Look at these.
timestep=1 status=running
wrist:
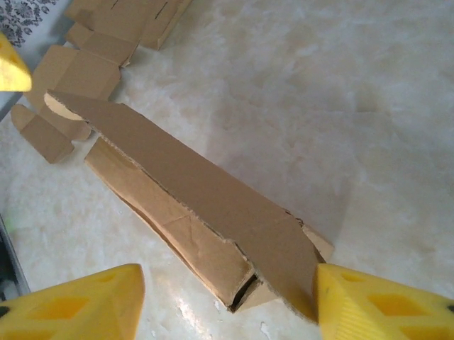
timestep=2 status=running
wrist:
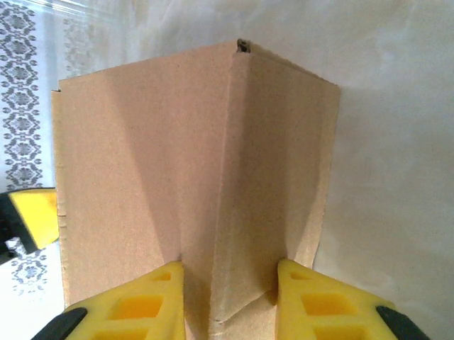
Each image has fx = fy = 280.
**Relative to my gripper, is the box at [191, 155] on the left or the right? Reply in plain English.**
Left, I think.

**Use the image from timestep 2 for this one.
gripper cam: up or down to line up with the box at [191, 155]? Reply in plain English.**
It's up.

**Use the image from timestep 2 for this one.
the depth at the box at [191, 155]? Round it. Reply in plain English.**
Around 8 centimeters.

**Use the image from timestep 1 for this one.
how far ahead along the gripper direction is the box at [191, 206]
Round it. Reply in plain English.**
Looks like 2 centimeters.

